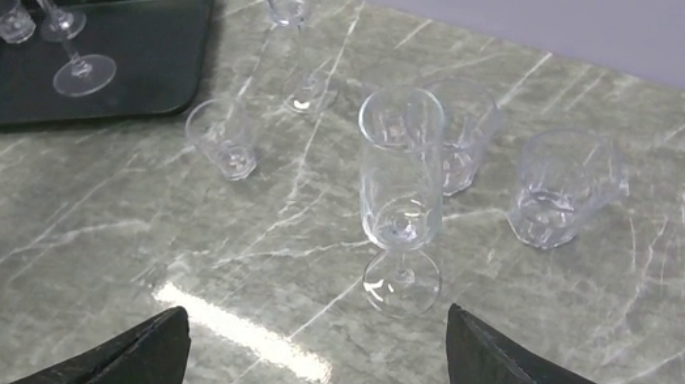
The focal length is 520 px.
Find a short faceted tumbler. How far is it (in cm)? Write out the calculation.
Pixel: (571, 173)
Opposite edges: (519, 181), (615, 200)
Size in the image = sqrt((615 - 519)**2 + (200 - 181)**2) = 98 px
True size ~ 9.4 cm
Depth = focal length * true size / size in the image = 520 * 9.4 / 98 = 49.9 cm
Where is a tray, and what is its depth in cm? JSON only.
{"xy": [147, 22], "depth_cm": 69.4}
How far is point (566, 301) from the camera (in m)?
0.472
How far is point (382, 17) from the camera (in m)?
0.647
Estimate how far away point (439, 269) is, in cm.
50.0
